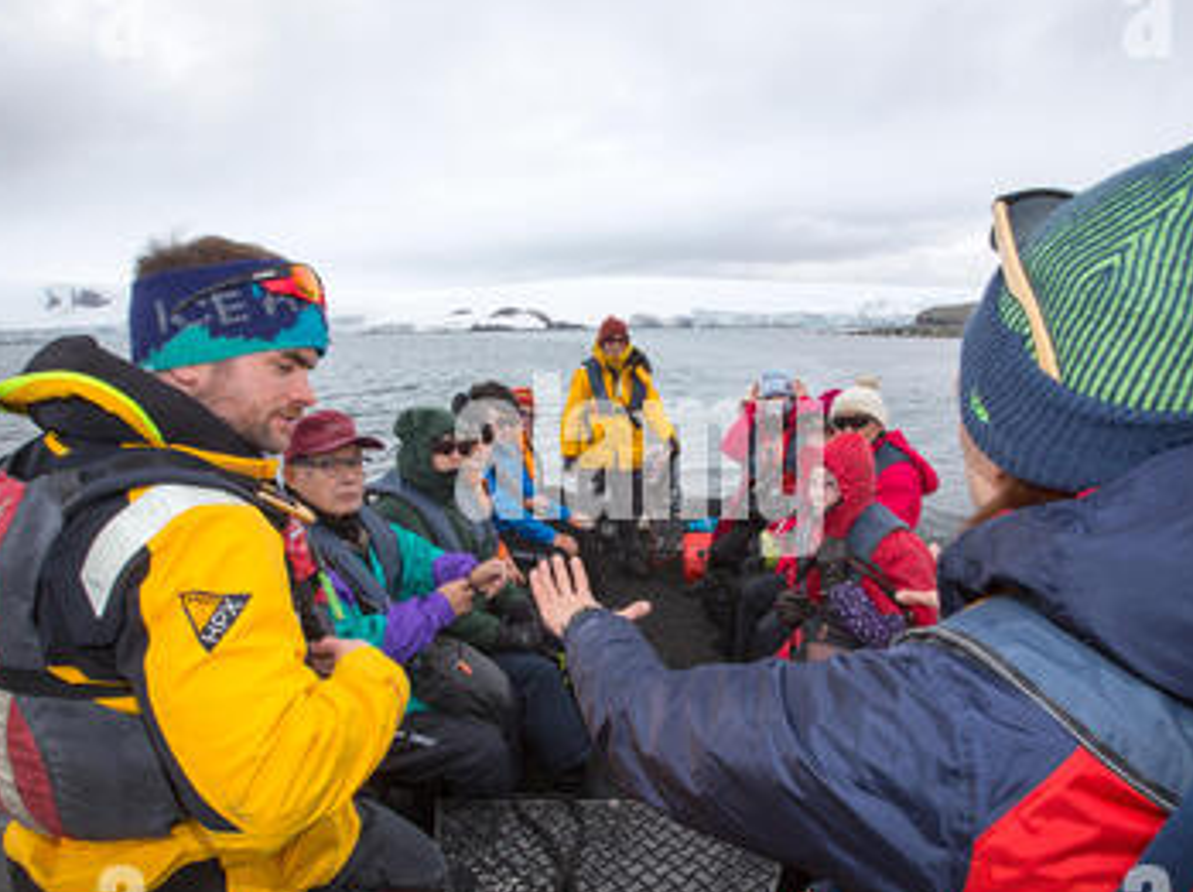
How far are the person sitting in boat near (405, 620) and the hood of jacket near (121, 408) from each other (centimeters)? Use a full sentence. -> The estimated distance from the hood of jacket near (121, 408) to the person sitting in boat near (405, 620) is 71.7 centimetres.
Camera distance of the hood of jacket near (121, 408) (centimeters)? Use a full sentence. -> The distance between the camera and the hood of jacket near (121, 408) comes out to 81.0 centimetres.
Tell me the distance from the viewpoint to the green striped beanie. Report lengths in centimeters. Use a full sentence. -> The green striped beanie sits 52.0 centimetres from the camera.
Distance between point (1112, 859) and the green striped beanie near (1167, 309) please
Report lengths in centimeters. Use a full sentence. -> Between point (1112, 859) and the green striped beanie near (1167, 309), the distance is 36.0 centimetres.
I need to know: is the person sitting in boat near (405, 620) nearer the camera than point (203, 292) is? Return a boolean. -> false
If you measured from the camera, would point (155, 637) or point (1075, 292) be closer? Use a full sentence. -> For point (155, 637) versus point (1075, 292), closer to the camera is point (1075, 292).
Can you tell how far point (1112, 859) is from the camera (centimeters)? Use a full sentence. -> Along the camera's viewing axis, point (1112, 859) is 49.2 centimetres out.
